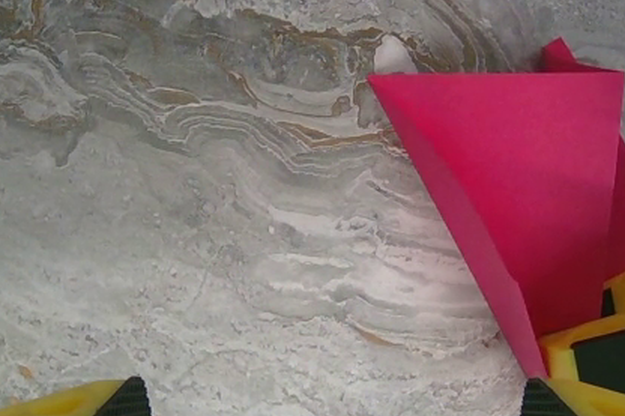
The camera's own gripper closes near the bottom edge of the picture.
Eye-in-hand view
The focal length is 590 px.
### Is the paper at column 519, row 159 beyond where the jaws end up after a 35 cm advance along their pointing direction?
No.

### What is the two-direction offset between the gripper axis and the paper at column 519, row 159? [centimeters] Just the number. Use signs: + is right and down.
[7.7, 2.4]

